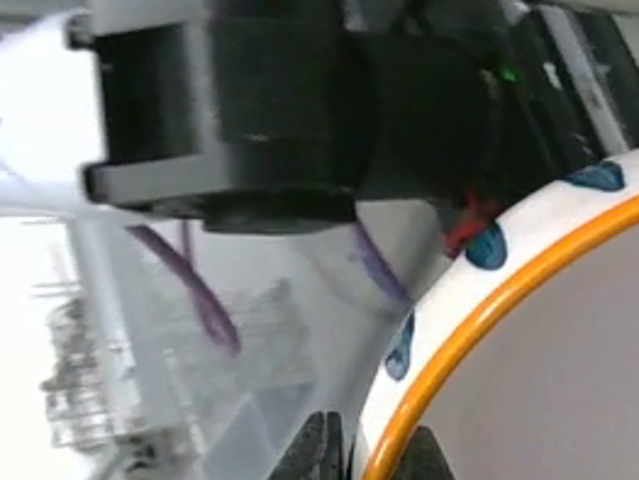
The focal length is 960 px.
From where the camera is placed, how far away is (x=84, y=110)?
298mm

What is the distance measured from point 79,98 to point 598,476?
0.664ft

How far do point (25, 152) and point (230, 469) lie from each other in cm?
39.8

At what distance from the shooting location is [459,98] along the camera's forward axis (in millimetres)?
344

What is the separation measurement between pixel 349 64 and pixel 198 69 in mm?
55

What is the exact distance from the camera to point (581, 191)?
12.6 centimetres

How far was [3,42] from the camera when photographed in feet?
1.01

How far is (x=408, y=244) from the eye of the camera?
1.473ft

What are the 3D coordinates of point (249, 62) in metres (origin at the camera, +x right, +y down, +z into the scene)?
(-0.020, -0.051, 0.288)

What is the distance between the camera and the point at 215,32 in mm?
288

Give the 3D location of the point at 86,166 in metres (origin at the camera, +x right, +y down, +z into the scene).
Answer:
(-0.069, -0.021, 0.298)

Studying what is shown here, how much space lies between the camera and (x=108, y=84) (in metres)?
0.30

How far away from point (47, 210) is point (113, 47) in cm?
5.5

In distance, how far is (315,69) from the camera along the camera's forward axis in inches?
11.66

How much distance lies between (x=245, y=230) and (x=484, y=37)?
119mm

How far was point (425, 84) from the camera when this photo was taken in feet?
1.11

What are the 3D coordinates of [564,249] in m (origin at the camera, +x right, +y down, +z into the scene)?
(0.030, 0.001, 0.114)

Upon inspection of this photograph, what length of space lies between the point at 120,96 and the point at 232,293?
0.34 meters
